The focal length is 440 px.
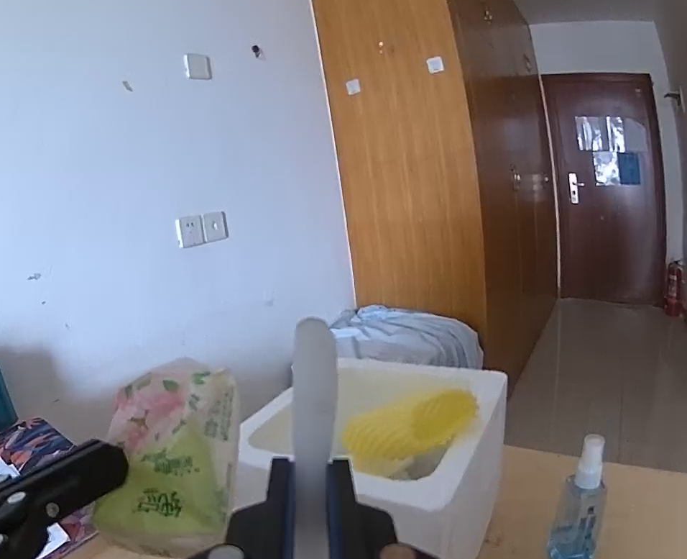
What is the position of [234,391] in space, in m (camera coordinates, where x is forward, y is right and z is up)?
(0.166, -0.043, -0.043)

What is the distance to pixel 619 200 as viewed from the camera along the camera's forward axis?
10.654ft

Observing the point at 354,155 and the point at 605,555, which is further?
the point at 354,155

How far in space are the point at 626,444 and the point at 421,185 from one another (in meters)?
1.389

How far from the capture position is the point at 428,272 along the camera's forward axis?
5.658 feet

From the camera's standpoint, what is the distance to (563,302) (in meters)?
3.584

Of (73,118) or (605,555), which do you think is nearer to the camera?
(605,555)

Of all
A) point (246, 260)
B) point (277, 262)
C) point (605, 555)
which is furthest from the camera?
point (277, 262)

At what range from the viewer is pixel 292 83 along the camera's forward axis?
159.3 cm

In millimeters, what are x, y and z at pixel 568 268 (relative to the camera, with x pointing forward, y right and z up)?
(3645, 2033, 169)

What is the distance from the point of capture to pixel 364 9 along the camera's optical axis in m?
1.572

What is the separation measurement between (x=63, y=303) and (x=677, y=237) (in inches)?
162.58

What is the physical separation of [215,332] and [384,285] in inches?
31.49

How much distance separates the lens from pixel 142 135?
3.544 ft

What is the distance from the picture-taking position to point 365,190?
5.882ft

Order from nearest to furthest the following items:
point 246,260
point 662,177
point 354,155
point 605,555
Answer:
1. point 605,555
2. point 246,260
3. point 354,155
4. point 662,177

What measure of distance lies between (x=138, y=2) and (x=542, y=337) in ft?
9.694

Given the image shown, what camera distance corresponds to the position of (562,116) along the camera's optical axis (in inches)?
132.43

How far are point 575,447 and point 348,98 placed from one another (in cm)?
172.0

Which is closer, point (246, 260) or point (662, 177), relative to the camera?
point (246, 260)

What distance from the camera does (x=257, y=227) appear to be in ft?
4.742

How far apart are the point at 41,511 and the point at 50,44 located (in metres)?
1.188

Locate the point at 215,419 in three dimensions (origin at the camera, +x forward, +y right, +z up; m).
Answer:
(0.152, -0.047, -0.051)
